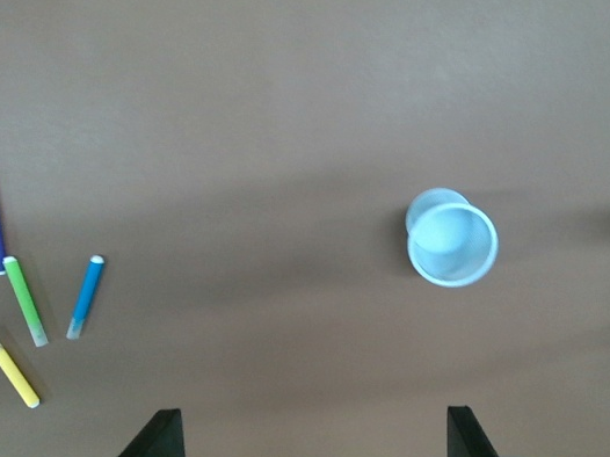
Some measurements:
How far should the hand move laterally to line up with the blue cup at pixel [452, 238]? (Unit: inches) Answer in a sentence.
The lateral move that lines the hand up with the blue cup at pixel [452, 238] is 5.8 in to the right.
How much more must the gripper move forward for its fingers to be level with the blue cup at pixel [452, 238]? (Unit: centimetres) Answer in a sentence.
The approach depth from the fingertips to the blue cup at pixel [452, 238] is about 39.4 cm.
